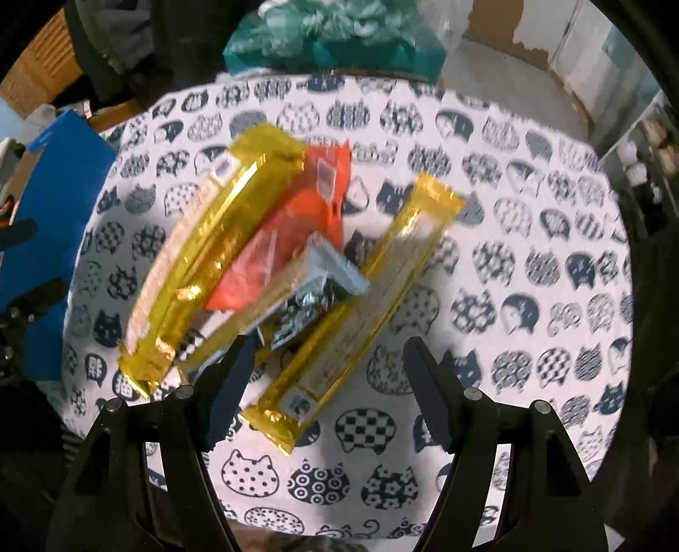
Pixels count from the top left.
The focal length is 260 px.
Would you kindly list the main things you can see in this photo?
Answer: There are two long gold packets, an orange-red packet, a packet with a silver end, a cat-print cloth and two dark gripper fingers.
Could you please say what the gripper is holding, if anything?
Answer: The gripper's jaws are open and it does not appear to be holding anything.
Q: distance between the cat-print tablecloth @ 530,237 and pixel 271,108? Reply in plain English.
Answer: The actual distance between the cat-print tablecloth @ 530,237 and pixel 271,108 is close to 280 millimeters.
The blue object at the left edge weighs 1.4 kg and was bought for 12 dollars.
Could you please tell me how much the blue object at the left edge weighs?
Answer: The blue object at the left edge weighs 1.4 kg.
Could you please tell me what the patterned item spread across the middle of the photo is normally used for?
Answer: Covering a table
